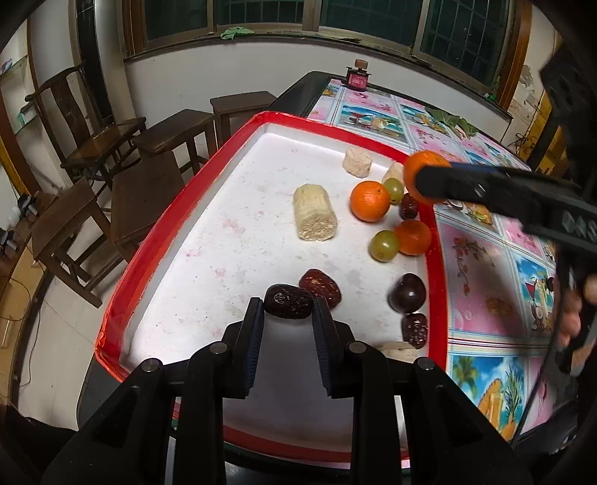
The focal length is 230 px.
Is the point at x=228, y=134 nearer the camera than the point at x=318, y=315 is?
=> Nope
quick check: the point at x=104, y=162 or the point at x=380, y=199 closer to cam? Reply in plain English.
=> Looks like the point at x=380, y=199.
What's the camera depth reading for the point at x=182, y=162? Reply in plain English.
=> About 132.8 centimeters from the camera.
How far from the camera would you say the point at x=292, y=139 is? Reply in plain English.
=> The depth is 27.0 centimeters.
